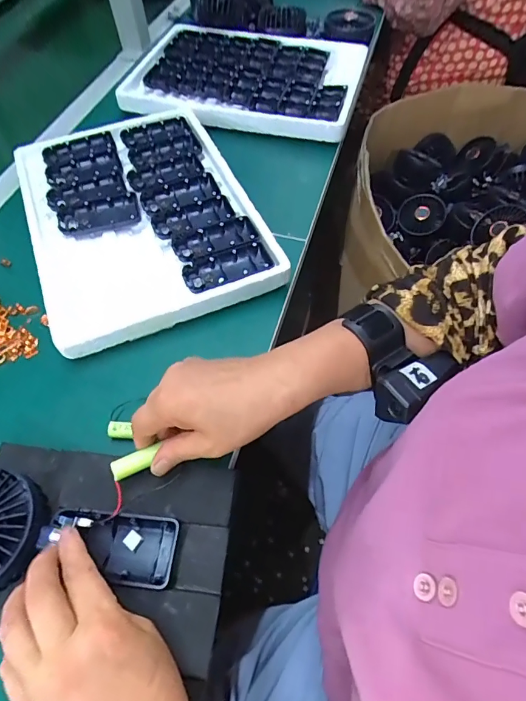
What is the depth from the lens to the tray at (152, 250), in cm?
50.4
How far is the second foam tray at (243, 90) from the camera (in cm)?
63.2
